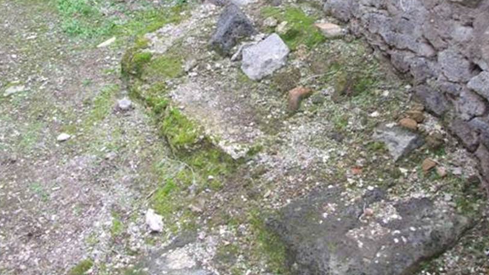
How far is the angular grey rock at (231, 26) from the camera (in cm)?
298.6
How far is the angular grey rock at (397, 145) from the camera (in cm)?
224.4
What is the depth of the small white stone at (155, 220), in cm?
231.4
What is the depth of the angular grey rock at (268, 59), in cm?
281.2
